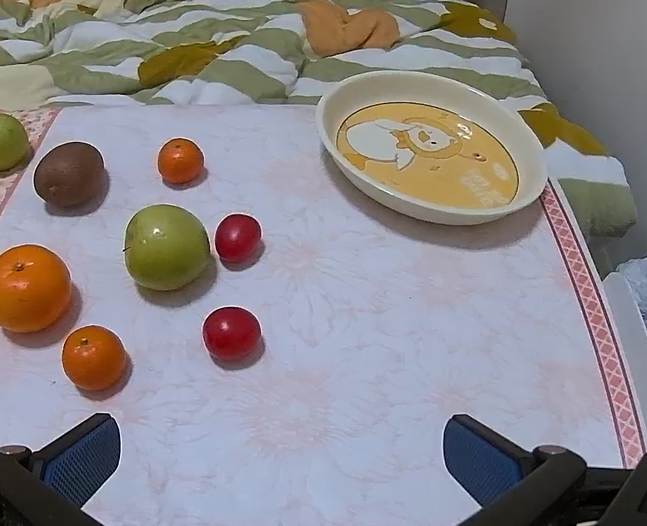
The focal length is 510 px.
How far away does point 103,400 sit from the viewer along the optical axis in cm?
26.8

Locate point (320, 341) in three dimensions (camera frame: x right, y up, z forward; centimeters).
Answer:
(-0.1, -4.8, 31.1)

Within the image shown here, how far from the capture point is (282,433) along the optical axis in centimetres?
26.9

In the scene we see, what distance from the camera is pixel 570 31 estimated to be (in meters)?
1.023

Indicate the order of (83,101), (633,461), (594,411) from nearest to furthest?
(633,461) → (594,411) → (83,101)

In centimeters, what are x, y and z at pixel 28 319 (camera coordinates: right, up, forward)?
(-17.7, -3.2, 26.9)

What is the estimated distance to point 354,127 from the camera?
44.9 centimetres

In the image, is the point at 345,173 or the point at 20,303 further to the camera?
the point at 345,173

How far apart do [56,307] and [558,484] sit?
0.290m

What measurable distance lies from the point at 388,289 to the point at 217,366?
0.125m

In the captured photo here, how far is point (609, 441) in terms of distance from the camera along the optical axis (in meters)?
0.274

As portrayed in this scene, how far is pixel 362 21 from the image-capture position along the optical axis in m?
0.983

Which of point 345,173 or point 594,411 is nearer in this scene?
point 594,411

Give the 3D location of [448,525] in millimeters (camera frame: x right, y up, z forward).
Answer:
(71, -139, 242)

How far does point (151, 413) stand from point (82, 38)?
3.010 ft

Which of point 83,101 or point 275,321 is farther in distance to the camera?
point 83,101

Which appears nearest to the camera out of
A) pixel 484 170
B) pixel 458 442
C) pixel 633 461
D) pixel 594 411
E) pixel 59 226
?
pixel 458 442

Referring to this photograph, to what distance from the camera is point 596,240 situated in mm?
639

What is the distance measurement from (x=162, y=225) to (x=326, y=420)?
151 millimetres

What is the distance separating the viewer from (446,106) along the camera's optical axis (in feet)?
1.589

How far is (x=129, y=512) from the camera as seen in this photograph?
0.228m

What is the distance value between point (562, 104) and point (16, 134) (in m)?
1.150

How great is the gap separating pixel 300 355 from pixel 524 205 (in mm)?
204
